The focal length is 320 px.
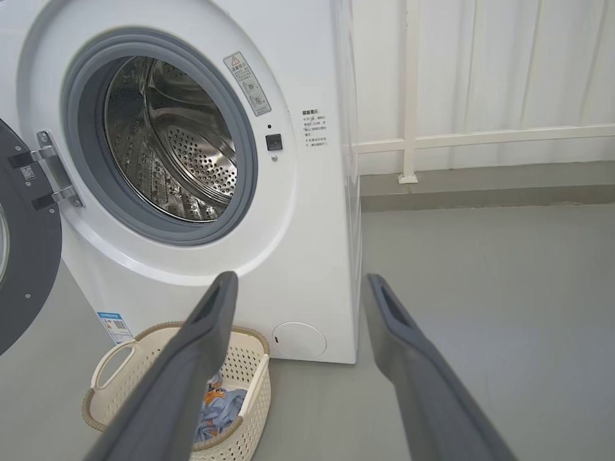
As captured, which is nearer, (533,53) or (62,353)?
(62,353)

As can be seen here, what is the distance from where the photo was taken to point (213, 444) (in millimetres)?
394

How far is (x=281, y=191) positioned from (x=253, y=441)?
0.382m

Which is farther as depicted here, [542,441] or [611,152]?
[611,152]

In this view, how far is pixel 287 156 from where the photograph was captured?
0.439m

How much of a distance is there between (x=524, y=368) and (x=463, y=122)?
0.893 meters

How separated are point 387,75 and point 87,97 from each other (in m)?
0.968

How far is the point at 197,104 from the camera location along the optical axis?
28.11 inches

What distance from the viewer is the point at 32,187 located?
1.540 ft

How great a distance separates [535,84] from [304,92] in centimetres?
109.0

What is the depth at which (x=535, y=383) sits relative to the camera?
1.858ft

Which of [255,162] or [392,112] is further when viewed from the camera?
[392,112]

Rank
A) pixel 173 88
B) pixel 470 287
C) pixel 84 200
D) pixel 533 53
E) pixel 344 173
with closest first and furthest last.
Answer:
pixel 344 173, pixel 84 200, pixel 173 88, pixel 470 287, pixel 533 53

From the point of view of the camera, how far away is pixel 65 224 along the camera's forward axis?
0.563 meters

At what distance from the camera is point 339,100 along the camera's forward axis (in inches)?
15.15

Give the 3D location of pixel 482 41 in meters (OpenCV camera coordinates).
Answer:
(0.569, -0.617, 1.059)

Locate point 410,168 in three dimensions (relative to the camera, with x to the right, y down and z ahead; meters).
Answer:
(0.388, -0.238, 1.236)

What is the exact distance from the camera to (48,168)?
0.494 m

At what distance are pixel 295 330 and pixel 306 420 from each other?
150 millimetres

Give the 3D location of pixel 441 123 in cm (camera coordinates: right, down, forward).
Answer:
(48.9, -39.5, 120.5)

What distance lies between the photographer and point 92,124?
0.499m

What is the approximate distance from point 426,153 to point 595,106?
21.39 inches

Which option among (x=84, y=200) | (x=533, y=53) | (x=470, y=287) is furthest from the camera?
(x=533, y=53)
